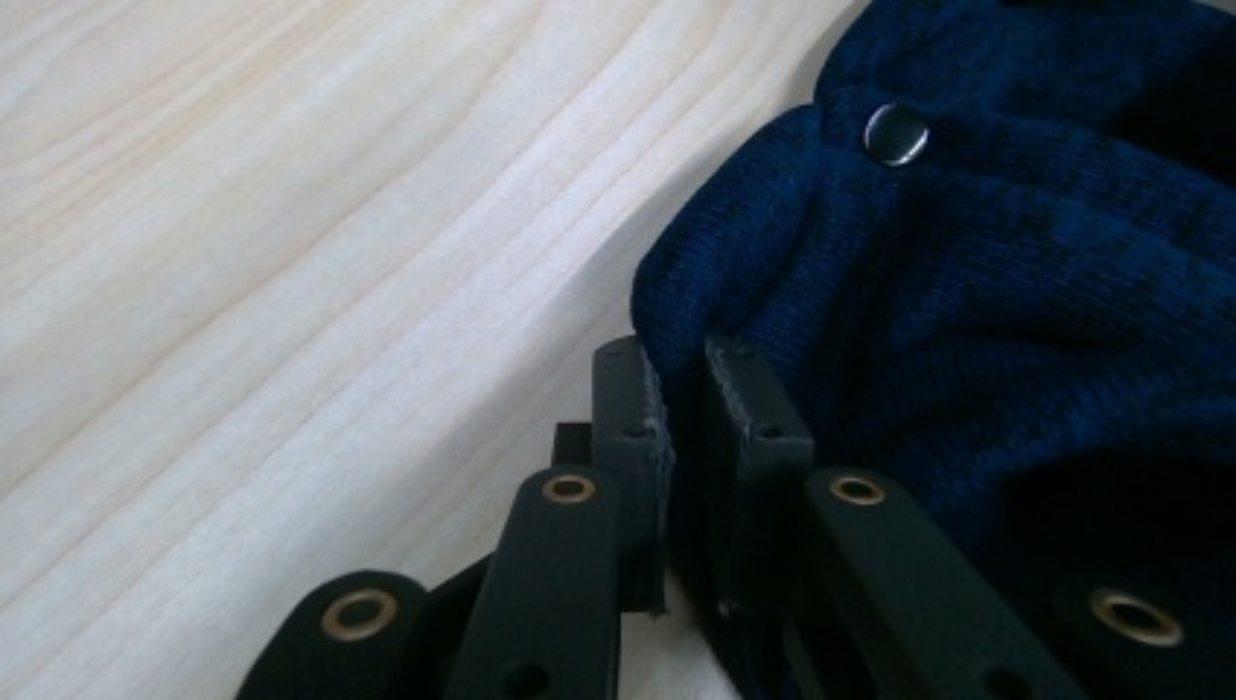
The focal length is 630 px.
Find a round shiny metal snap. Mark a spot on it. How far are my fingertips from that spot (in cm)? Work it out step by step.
Where the fingertips would meet: pixel (675, 386), depth ≈ 11.2 cm
Round shiny metal snap: pixel (893, 132), depth ≈ 12.3 cm
Forward = object depth - fingertip depth = 12.3 - 11.2 = 1.1 cm
Right of the fingertips ≈ 4.4 cm
Down from the fingertips ≈ -4.9 cm
Total distance = sqrt(forward^2 + right^2 + down^2) = sqrt(1.1^2 + 4.4^2 + (-4.9)^2) = 6.7 cm
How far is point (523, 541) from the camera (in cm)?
6.4
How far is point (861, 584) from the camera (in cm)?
5.8
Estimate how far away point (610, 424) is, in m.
0.081
